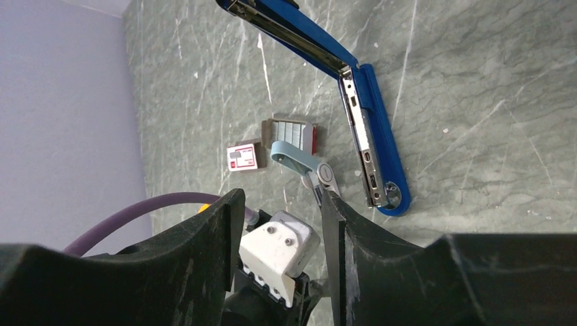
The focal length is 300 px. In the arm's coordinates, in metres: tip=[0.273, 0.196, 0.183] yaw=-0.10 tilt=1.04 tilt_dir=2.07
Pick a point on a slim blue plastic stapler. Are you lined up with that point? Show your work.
Slim blue plastic stapler: pixel (273, 15)
Where the gripper would land if it went straight down: (419, 171)
Offset right in the image ≈ -0.060 m
Offset up in the image ≈ 0.121 m
Image right, in the arm's axes = (cos(yaw), sin(yaw)) = (cos(-0.10), sin(-0.10)) = (0.995, -0.100)
Image up, in the arm's axes = (-sin(yaw), cos(yaw)) = (0.100, 0.995)
Move = offset right * image right + offset up * image up = -0.060 * (0.995, -0.100) + 0.121 * (0.100, 0.995) = (-0.048, 0.126) m
Goal = tip + move = (0.273, 0.196) + (-0.048, 0.126) = (0.225, 0.322) m
Distance to move = sqrt((-0.048)^2 + 0.126^2) = 0.135 m
Lined up (within 0.02 m)? 0.135 >= 0.02, so no
